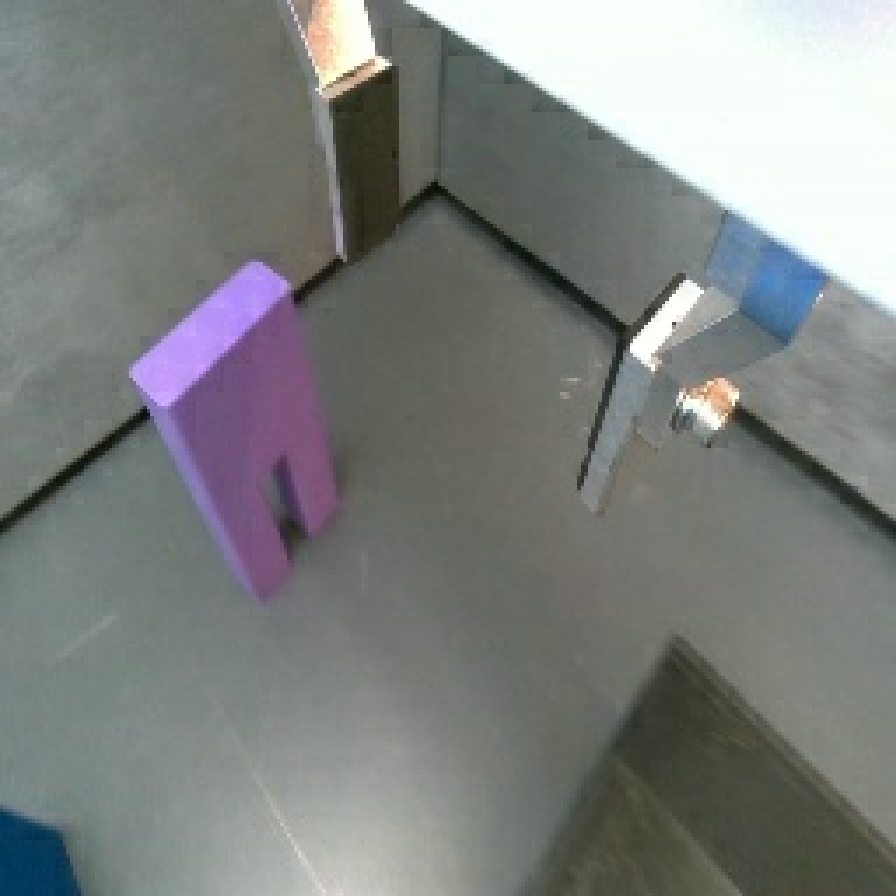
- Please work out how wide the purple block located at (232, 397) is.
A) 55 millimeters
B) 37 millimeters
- A
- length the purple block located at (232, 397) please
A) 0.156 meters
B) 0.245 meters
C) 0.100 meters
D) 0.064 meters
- C
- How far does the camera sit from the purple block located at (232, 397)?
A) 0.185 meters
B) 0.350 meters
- A
